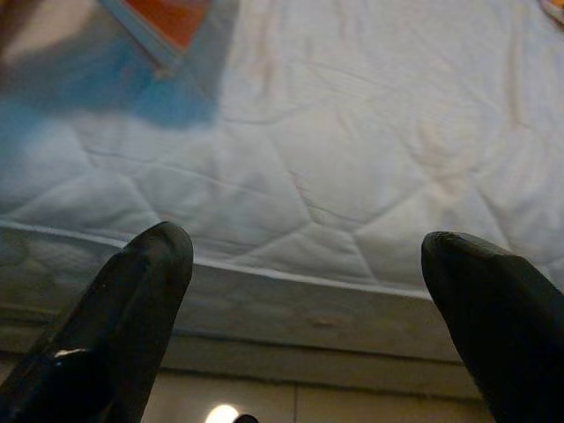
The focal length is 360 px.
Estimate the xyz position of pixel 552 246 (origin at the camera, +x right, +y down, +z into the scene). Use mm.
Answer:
(243, 34, 318)

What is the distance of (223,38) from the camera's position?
1.104 feet

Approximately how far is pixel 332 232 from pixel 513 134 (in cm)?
20.2

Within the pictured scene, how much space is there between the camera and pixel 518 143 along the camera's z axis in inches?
12.91

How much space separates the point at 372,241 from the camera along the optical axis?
295 mm

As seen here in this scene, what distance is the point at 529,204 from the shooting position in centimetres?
31.1

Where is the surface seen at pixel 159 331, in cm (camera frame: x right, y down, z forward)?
(-2.7, 2.6, 7.6)

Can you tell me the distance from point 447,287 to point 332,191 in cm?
20.4

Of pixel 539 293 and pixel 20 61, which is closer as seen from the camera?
pixel 539 293

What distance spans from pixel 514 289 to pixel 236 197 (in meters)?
0.240

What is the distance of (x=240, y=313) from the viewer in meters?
0.389

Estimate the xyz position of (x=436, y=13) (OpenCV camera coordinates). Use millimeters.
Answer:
(192, -244, 439)

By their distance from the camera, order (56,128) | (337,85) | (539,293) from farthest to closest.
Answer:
(337,85) → (56,128) → (539,293)

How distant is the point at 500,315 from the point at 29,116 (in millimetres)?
328

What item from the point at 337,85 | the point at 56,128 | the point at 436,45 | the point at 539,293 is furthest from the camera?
the point at 436,45

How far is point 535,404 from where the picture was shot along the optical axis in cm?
6.2

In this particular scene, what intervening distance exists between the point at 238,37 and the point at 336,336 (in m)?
0.350

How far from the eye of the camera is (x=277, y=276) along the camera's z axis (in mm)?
317

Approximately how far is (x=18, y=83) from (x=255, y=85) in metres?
0.187

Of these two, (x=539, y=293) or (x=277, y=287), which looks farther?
(x=277, y=287)

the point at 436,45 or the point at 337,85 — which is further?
the point at 436,45

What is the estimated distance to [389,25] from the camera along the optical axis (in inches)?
15.83

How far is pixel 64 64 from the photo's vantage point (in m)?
0.288
